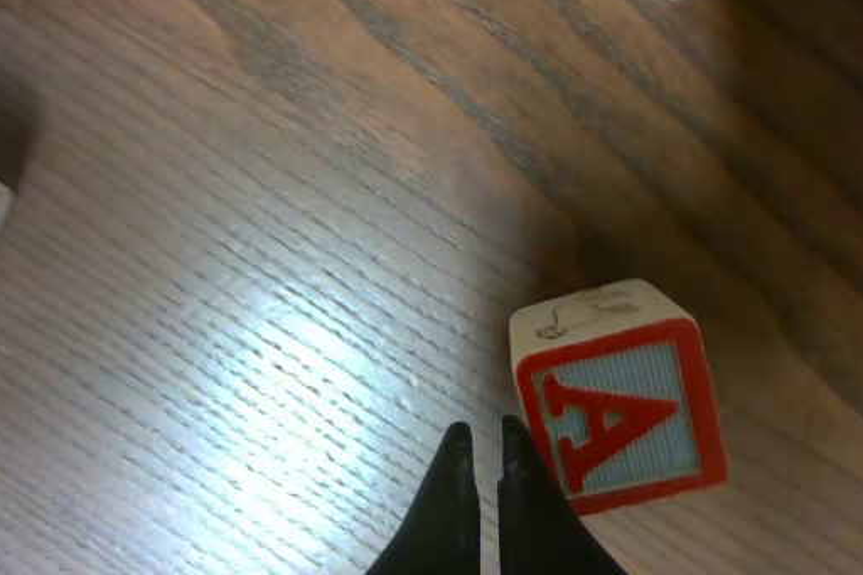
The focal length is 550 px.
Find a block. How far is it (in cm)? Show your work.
Position in the image: (614, 383)
Edges: (527, 416), (709, 373)
Span in pixels = sqrt((709 - 527)^2 + (416 - 373)^2) = 187 px
True span: about 3.0 cm
Depth = focal length * true span / span in pixels = 550 * 3.0 / 187 = 8.8 cm
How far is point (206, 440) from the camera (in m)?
0.12
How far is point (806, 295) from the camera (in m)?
0.11
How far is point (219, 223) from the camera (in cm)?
11.4
